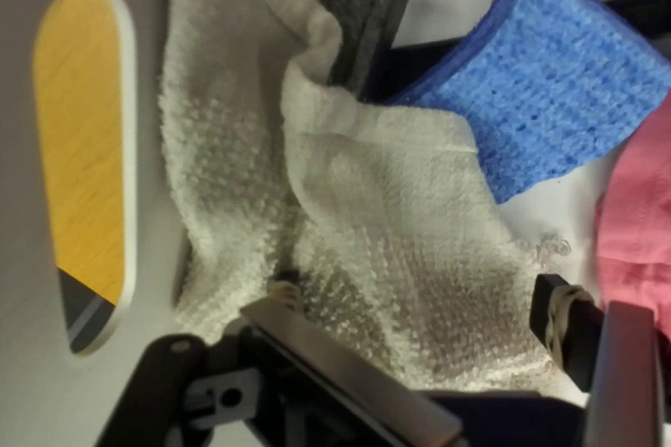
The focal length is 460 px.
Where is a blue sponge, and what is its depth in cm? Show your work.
Pixel: (547, 94)
Endpoints: (477, 26), (595, 158)
Size in the image = sqrt((595 - 477)^2 + (158 - 26)^2) = 177 px
Real size ≈ 6.4 cm
Depth = focal length * real size / size in the image = 460 * 6.4 / 177 = 16.6 cm
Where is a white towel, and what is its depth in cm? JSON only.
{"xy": [380, 204], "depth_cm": 16.0}
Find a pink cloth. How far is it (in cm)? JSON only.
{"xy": [665, 236], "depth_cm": 18.2}
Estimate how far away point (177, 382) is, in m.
0.09
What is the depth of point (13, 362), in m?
0.11
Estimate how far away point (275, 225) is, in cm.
15.1
